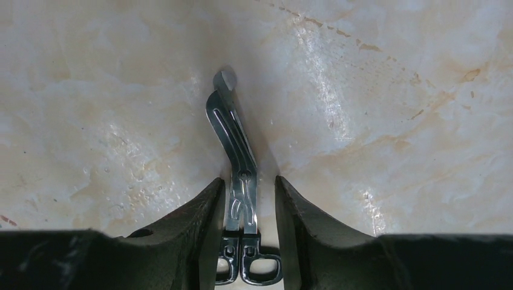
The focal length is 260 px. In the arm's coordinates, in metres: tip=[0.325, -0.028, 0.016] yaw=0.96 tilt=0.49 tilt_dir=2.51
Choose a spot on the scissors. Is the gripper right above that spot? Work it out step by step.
Scissors: at (237, 157)
Spot straight below the gripper: (249, 182)
Offset right in the picture ~ -0.007 m
Offset up in the picture ~ 0.016 m
Picture right, in the arm's axes = (cos(yaw), sin(yaw)) = (cos(0.96), sin(0.96)) = (0.574, 0.819)
Picture up, in the arm's axes = (-sin(yaw), cos(yaw)) = (-0.819, 0.574)
Move = offset right * picture right + offset up * picture up = -0.007 * (0.574, 0.819) + 0.016 * (-0.819, 0.574) = (-0.017, 0.003) m
Target = tip + move = (0.325, -0.028) + (-0.017, 0.003) = (0.308, -0.025) m
Distance to move = sqrt((-0.017)**2 + 0.003**2) = 0.017 m
Lined up (within 0.02 m)? 0.017 < 0.02, so yes
